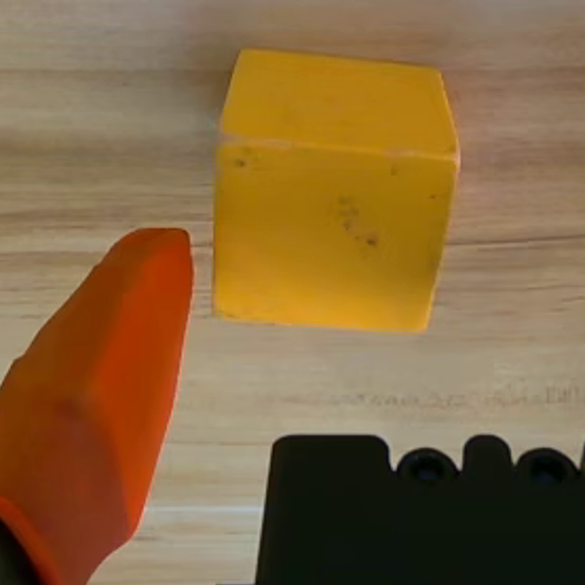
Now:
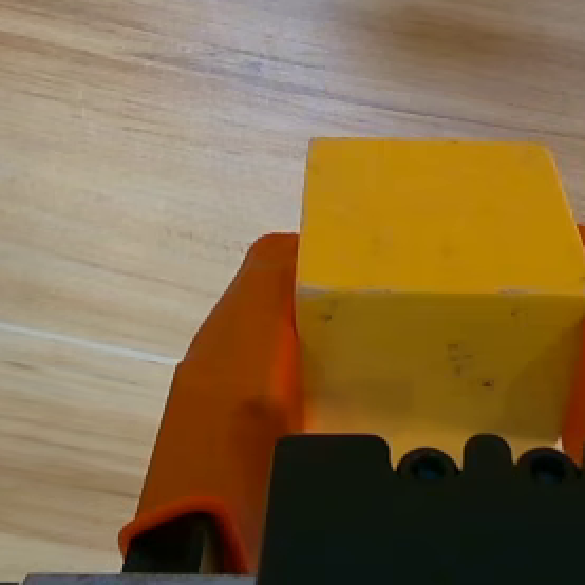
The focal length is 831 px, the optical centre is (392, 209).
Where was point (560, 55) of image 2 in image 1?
out of view
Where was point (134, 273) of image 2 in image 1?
[242, 442]
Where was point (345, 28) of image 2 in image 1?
hidden
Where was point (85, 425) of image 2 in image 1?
[223, 574]
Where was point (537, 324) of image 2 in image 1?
moved
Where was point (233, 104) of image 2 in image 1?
hidden
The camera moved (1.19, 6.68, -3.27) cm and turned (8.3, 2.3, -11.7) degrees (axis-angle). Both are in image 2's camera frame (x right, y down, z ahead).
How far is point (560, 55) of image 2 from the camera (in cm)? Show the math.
Match in image 1: out of view, so can't triangulate
Estimated depth: about 21.7 cm
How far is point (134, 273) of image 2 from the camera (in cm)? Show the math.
Match in image 1: (242, 442)
Lens distortion: small
Corrected for the turn = (242, 442) rotated by (-8.3, -2.3, 11.7) degrees = (139, 539)
Parallax in y = 539 - 273 = 266 px
Pixels from centre = 539 - 209 = 330 px
Depth = (focal length * move down - pixels from centre * move ahead) / parallax = (831 * 6.68 - 330 * (-3.27)) / 266 = (5551.08 - (-1079.1)) / 266 = 6630.18 / 266 = 24.9 cm
